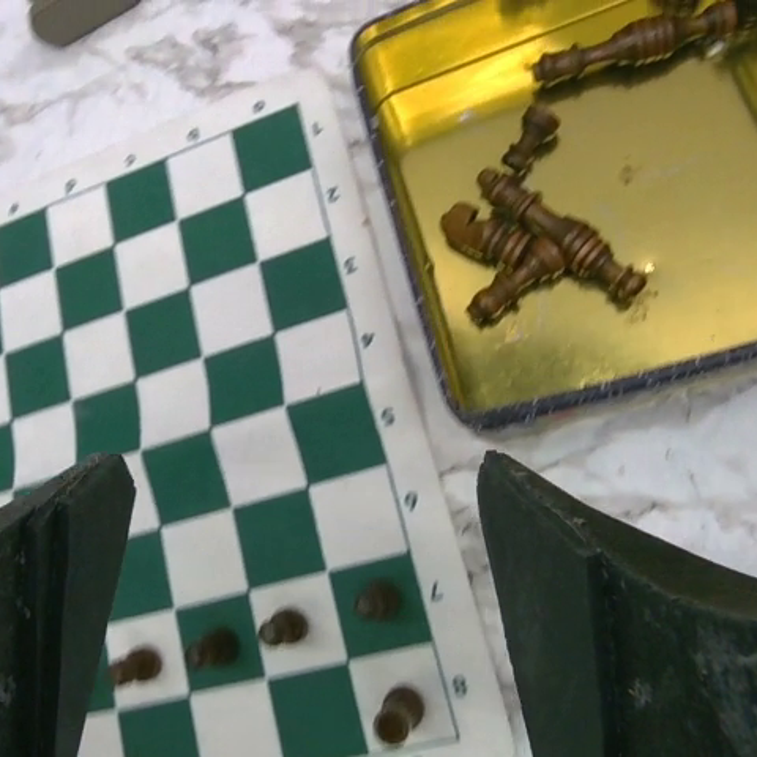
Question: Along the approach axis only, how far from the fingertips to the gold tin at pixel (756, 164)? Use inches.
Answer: It's 6.3 inches.

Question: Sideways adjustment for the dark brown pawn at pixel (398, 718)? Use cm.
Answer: Close to 3.3 centimeters to the right.

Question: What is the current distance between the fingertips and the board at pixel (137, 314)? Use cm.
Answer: About 21.8 centimeters straight-line.

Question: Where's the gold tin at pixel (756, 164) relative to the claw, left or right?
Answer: My answer: right.

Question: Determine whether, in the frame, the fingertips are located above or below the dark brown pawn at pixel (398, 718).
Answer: The fingertips appear above the dark brown pawn at pixel (398, 718) in the frame.

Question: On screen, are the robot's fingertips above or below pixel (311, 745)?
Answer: In the photo, the robot's fingertips are above pixel (311, 745).

